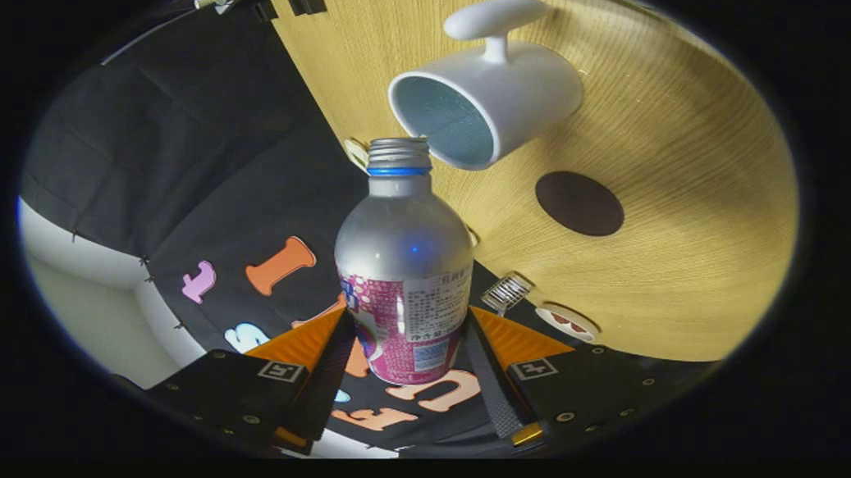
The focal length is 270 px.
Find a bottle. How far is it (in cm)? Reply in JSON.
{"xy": [402, 243], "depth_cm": 9.7}
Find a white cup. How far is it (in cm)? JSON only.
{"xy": [478, 100], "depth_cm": 7.6}
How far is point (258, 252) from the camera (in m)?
0.650
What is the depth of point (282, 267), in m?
0.647
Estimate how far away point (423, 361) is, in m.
0.114
